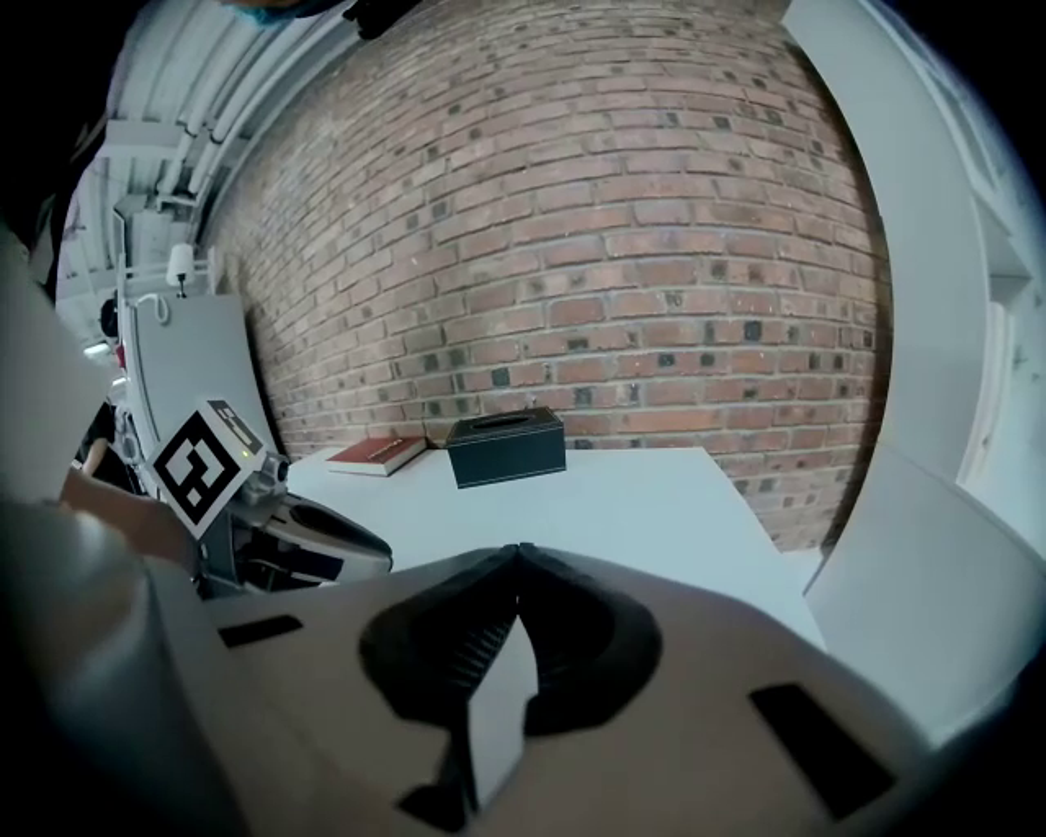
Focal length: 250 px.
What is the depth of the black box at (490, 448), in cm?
41.9
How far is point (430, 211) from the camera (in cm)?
44.4
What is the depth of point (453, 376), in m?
0.565
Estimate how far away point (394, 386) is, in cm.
62.0
